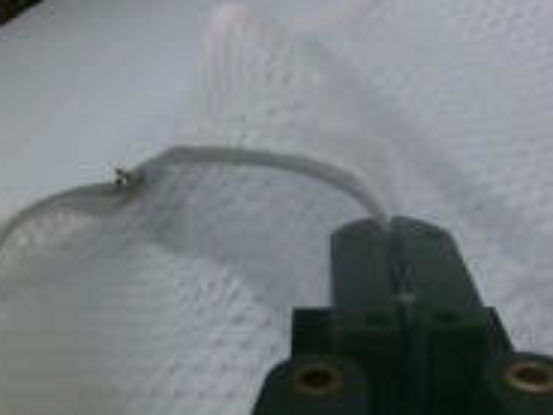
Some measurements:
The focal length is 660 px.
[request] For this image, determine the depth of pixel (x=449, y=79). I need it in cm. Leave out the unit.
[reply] 23.8
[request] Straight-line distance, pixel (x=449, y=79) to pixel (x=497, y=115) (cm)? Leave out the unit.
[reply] 2.4
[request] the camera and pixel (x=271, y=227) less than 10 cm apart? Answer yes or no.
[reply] No
